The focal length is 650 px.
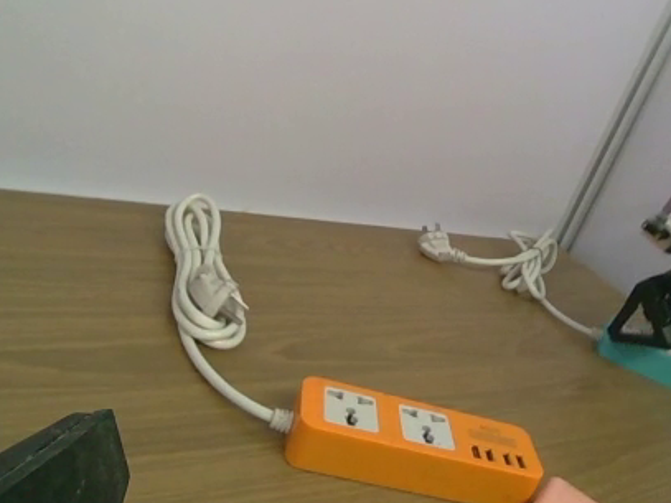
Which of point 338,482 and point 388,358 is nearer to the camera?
point 338,482

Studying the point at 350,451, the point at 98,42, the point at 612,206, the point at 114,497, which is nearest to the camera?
the point at 114,497

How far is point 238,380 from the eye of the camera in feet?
1.44

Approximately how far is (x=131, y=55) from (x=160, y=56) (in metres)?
0.03

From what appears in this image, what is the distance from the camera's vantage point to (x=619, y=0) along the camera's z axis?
2.608ft

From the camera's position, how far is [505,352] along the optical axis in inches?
23.37

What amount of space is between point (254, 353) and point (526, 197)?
0.57m

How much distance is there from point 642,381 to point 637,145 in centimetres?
41.2

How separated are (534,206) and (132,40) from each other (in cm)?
60.3

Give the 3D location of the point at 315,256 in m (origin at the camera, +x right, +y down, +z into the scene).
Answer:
(-0.018, 0.004, 0.642)

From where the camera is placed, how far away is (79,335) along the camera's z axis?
16.89 inches

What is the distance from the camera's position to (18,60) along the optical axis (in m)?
0.54

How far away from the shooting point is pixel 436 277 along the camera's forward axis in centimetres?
68.9

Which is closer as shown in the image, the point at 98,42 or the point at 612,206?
the point at 98,42

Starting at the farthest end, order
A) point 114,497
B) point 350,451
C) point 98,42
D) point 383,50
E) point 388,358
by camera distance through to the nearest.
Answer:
1. point 383,50
2. point 98,42
3. point 388,358
4. point 350,451
5. point 114,497

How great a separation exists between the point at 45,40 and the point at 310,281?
0.965 feet

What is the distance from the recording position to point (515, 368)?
0.57m

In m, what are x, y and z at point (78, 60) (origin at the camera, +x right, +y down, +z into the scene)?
(-0.213, -0.160, 0.558)

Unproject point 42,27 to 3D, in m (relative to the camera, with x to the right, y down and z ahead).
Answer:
(-0.233, -0.179, 0.533)

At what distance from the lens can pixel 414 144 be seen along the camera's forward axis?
2.514 ft

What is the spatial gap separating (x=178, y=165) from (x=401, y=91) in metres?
0.26

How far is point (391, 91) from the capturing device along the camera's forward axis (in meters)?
0.71

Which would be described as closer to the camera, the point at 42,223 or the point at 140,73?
the point at 42,223
